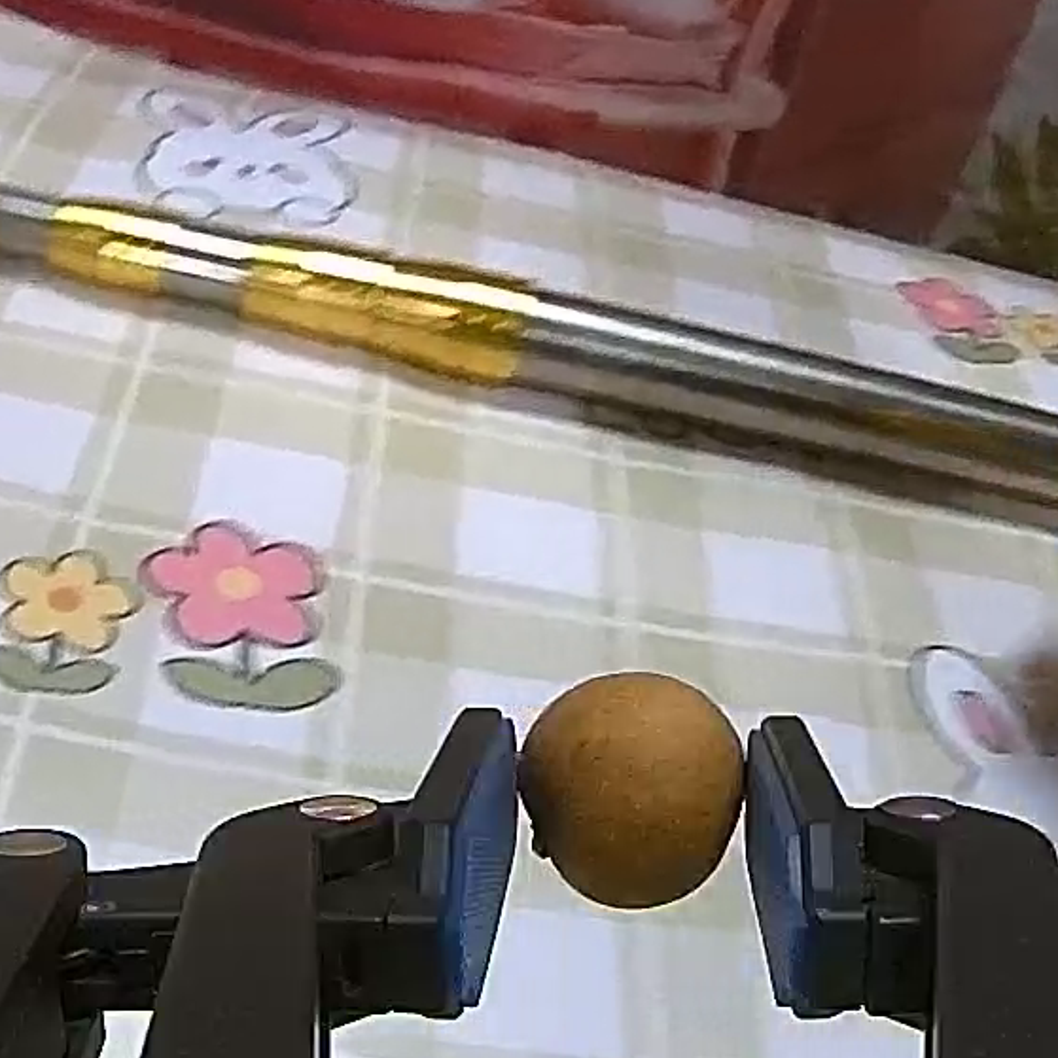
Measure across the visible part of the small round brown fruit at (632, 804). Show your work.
Actual span ~ 2.6 cm
Endpoints: (632, 672), (632, 911)
Span in pixels = 911 - 672 = 239 px
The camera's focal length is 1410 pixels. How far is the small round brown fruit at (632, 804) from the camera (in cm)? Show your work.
Distance = focal length * actual span / span in pixels = 1410 * 2.6 / 239 = 15.3 cm
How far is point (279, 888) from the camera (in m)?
0.092
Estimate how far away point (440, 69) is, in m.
0.665
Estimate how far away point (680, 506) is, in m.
0.373
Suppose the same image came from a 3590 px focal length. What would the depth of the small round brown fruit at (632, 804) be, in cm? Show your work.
Distance = focal length * actual span / span in pixels = 3590 * 2.6 / 239 = 39.1 cm
